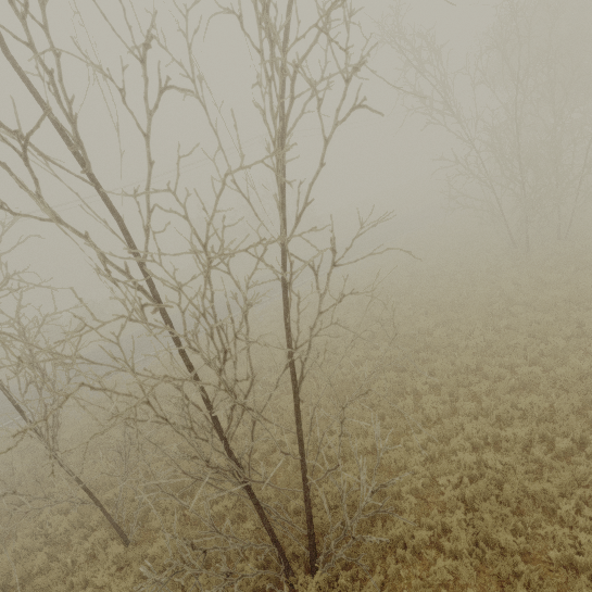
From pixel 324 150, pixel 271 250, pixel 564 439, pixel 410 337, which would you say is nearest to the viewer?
pixel 324 150

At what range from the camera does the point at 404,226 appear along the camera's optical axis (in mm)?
32132

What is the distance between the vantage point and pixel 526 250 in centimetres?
1848

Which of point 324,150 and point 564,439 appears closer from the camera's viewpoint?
point 324,150

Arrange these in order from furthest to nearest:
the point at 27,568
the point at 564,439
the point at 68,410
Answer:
1. the point at 68,410
2. the point at 27,568
3. the point at 564,439

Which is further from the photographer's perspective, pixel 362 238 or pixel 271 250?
pixel 271 250

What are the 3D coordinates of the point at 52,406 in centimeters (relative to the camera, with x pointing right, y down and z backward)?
(-490, 226, -722)

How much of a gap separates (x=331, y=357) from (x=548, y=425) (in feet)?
24.7

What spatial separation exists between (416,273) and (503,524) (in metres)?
15.9

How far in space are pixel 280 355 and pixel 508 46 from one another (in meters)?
27.4

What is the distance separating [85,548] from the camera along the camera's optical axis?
28.7ft

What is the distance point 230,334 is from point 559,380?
16.2 m

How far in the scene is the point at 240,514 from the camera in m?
8.62

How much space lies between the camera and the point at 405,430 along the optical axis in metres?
9.15

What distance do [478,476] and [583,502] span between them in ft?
6.13

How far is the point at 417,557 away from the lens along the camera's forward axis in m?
6.32

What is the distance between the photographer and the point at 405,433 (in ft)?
30.6

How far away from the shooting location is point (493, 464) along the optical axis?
23.5 ft

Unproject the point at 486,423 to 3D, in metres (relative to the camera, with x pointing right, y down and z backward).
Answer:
(4.91, 3.27, -8.49)

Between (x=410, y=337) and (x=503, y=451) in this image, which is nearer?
(x=503, y=451)

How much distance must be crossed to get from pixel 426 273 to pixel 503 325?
8602mm

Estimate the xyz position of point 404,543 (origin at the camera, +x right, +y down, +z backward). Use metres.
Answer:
(2.16, 4.91, -6.50)
